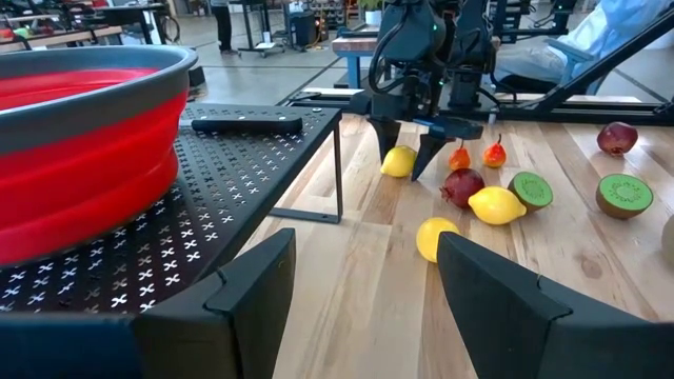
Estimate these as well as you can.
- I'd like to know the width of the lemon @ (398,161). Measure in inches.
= 1.7
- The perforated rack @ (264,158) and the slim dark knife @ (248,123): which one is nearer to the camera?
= perforated rack
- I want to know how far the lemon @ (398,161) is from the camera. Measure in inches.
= 19.1
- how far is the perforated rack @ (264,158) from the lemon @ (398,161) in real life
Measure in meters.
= 0.265
